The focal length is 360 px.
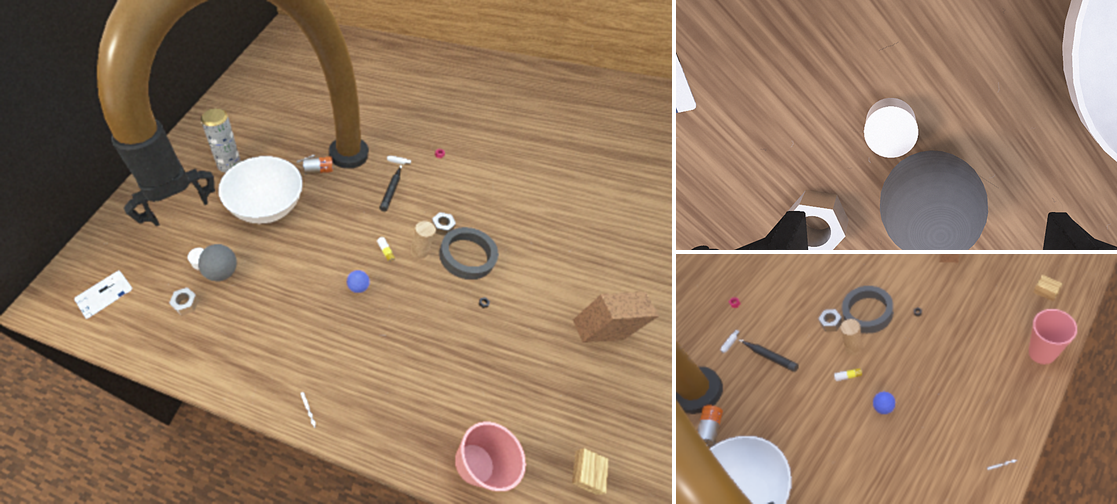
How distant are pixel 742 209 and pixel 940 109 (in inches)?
6.26

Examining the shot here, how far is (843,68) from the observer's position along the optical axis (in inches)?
9.05

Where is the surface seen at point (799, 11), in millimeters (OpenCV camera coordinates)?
(-59, -69, 219)

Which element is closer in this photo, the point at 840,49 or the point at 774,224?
the point at 840,49

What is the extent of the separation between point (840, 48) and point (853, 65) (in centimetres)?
1.3

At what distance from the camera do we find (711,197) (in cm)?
25.7

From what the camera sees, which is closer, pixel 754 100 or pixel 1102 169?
pixel 754 100

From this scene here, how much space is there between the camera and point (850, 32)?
223mm

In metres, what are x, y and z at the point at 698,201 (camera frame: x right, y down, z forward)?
(-0.142, 0.055, 0.257)

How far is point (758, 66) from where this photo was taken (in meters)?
0.229

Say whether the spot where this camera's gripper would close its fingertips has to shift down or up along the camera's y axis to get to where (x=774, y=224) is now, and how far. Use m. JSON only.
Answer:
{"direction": "down", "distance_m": 0.039}

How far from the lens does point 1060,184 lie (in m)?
0.259

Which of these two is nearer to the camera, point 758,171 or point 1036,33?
point 1036,33

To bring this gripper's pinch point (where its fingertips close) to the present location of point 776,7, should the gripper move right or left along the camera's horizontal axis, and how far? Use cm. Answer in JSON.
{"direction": "left", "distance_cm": 8.2}

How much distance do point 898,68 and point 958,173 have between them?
0.077 m

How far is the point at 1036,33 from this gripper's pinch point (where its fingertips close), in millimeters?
165

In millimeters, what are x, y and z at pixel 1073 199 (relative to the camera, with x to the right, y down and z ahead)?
(130, 54, 263)

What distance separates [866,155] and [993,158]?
0.089 m

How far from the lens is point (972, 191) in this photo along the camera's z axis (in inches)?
7.88

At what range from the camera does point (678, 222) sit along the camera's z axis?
0.861 feet

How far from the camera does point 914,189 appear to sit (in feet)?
0.645

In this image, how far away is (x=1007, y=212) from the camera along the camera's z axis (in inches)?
10.45

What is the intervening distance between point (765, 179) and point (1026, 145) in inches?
7.25

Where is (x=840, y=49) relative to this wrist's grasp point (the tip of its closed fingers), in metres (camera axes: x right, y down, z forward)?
(-0.044, -0.082, 0.113)

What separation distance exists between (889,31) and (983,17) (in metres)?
0.059
